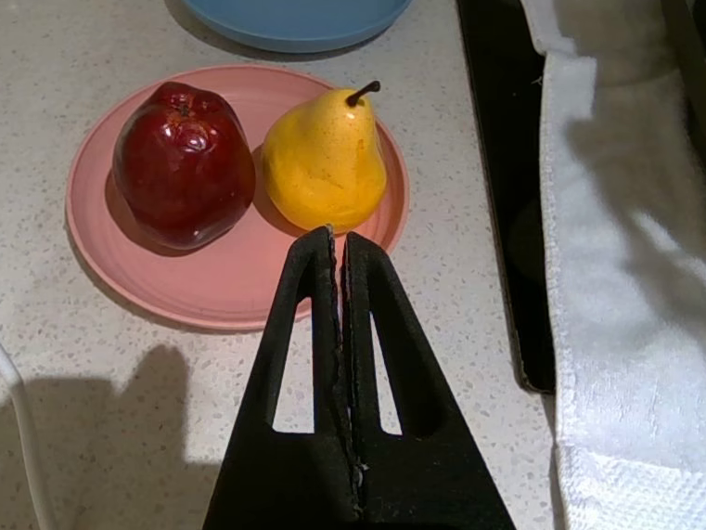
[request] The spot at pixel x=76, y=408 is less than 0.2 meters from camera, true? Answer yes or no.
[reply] No.
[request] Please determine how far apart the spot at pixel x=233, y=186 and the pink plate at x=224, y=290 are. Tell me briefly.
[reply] About 0.062 meters.
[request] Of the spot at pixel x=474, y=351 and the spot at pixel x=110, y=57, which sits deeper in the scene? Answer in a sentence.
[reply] The spot at pixel x=110, y=57 sits farther back.
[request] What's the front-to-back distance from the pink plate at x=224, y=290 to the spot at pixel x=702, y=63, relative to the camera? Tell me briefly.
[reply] by 0.051 meters
